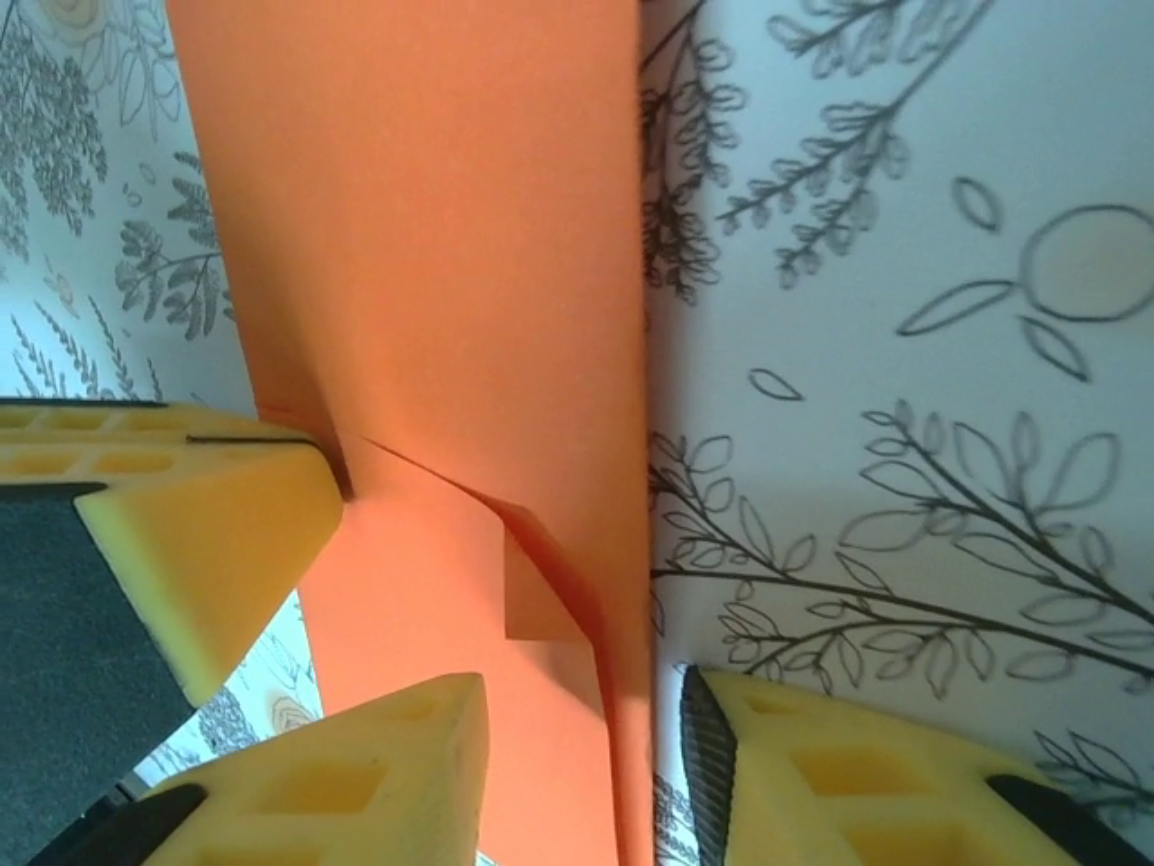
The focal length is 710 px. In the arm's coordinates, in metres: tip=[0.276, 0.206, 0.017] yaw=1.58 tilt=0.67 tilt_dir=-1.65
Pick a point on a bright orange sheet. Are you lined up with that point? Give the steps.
Bright orange sheet: at (422, 163)
Going straight down, the gripper lands at: (620, 672)
Offset right in the picture ≈ -0.028 m
Offset up in the picture ≈ 0.066 m
Picture right, in the arm's axes = (cos(yaw), sin(yaw)) = (cos(1.58), sin(1.58)) = (-0.009, 1.000)
Picture up, in the arm's axes = (-sin(yaw), cos(yaw)) = (-1.000, -0.009)
Move = offset right · picture right + offset up · picture up = -0.028 · (-0.009, 1.000) + 0.066 · (-1.000, -0.009) = (-0.066, -0.029) m
Target = tip + move = (0.276, 0.206) + (-0.066, -0.029) = (0.210, 0.177) m
Distance to move = √((-0.066)² + (-0.029)²) = 0.072 m
Lined up (within 0.02 m)? 0.072 ≥ 0.02, so no
